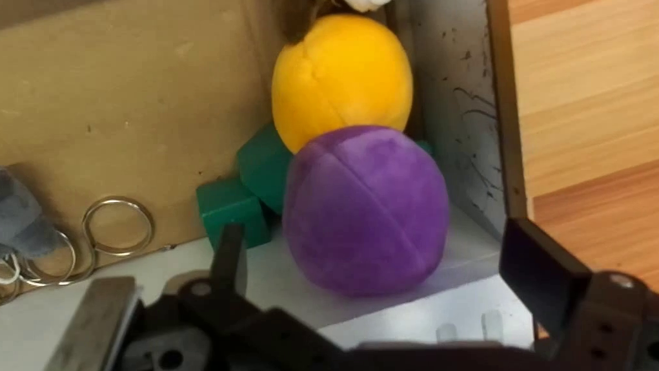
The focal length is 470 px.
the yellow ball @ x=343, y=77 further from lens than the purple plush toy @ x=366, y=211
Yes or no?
Yes
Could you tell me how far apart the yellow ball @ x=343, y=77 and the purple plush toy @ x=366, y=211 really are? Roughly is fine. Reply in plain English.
About 6 centimetres, straight-line.
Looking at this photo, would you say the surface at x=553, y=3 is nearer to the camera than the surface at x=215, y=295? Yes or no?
No
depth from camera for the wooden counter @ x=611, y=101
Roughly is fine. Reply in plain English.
Roughly 18 centimetres from the viewpoint.
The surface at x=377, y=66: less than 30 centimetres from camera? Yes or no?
Yes
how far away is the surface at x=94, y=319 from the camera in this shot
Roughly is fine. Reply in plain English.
I'd say 10 centimetres.
